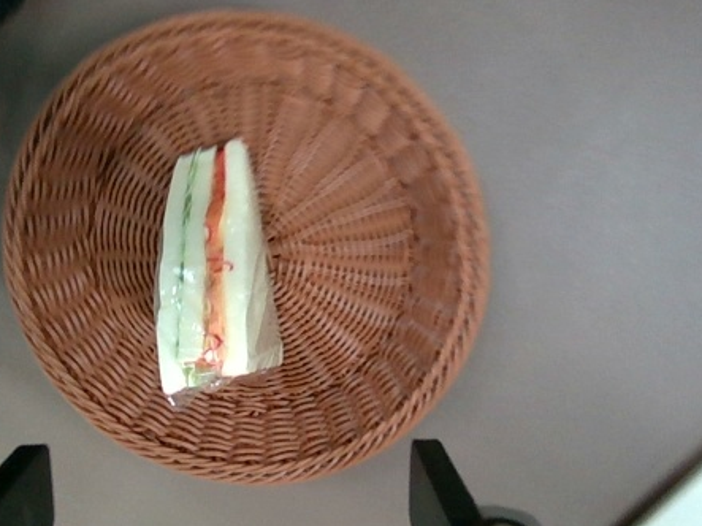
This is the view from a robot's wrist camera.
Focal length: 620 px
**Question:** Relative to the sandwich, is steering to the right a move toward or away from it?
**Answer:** away from

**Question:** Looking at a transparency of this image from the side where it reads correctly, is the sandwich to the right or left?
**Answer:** left

